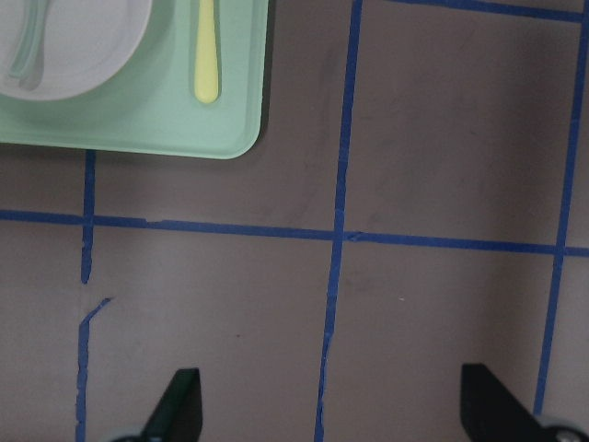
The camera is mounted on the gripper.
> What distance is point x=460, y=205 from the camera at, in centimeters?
43.8 cm.
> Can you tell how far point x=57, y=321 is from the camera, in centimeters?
41.9 cm.
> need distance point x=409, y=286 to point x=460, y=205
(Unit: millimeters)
98 mm.
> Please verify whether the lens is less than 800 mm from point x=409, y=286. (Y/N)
Y.
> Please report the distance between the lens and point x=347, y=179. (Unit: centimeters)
42.6 cm.
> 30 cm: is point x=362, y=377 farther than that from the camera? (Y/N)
Y.
